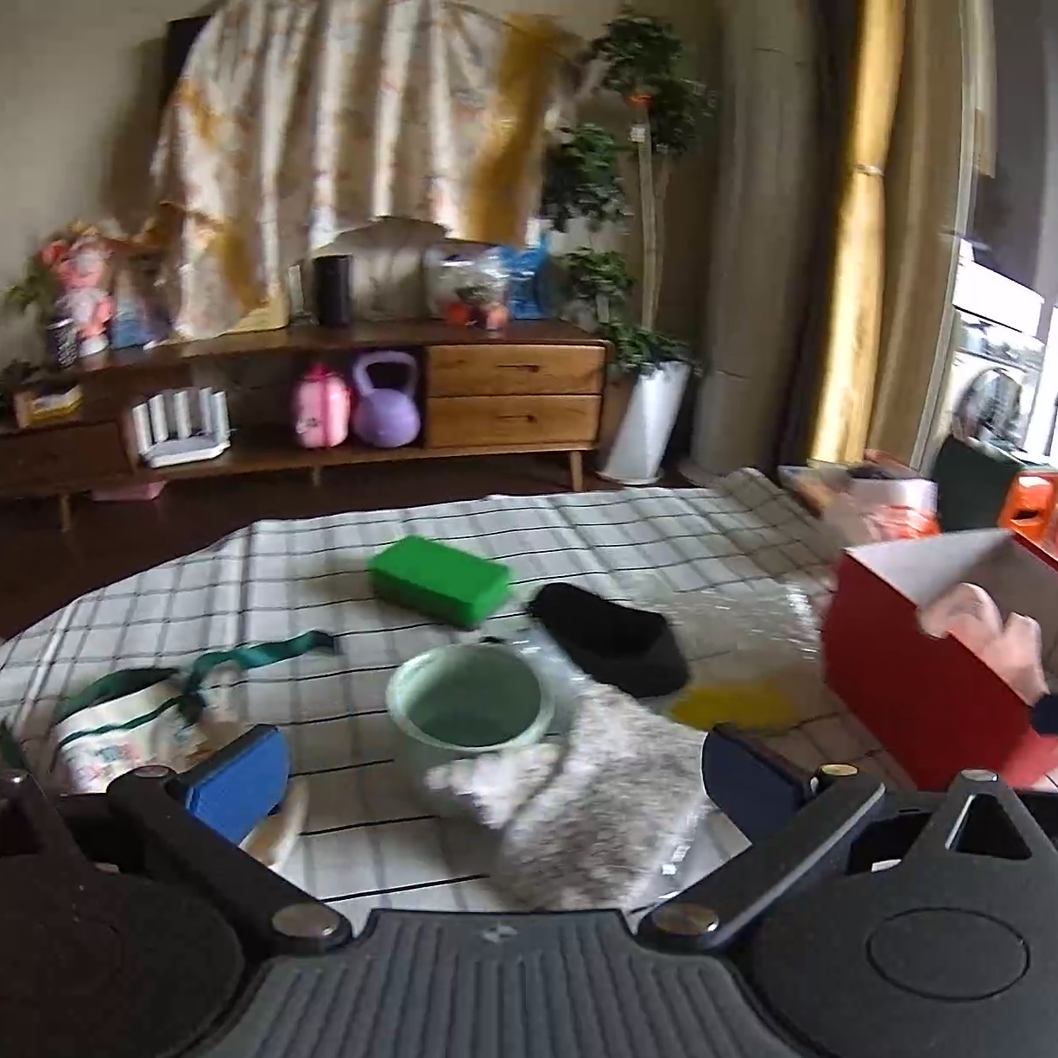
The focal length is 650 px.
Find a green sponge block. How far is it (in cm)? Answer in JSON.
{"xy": [423, 574], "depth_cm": 53.0}
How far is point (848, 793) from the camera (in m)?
0.08
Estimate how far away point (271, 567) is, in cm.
58.4
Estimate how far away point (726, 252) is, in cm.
171.7
